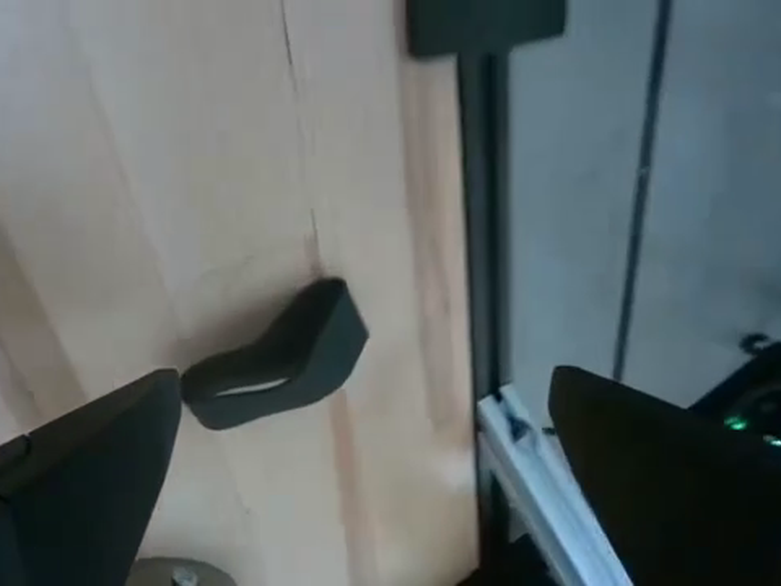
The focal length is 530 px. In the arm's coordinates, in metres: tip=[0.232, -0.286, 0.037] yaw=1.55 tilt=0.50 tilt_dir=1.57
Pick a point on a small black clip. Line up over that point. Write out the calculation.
Small black clip: at (277, 354)
Where the gripper would land: (268, 308)
Error right in the picture ≈ -0.002 m
Error up in the picture ≈ -0.010 m
Picture right, in the arm's axes = (cos(yaw), sin(yaw)) = (cos(1.55), sin(1.55)) = (0.021, 1.000)
Picture up, in the arm's axes = (-sin(yaw), cos(yaw)) = (-1.000, 0.021)
Move = error right × picture right + error up × picture up = -0.002 × (0.021, 1.000) + (-0.010) × (-1.000, 0.021) = (0.010, -0.002) m
Target = tip + move = (0.232, -0.286) + (0.010, -0.002) = (0.242, -0.288) m
Length of the move = √(0.010² + (-0.002)²) = 0.010 m
Lined up before moving (within 0.02 m)? 0.010 < 0.02, so yes
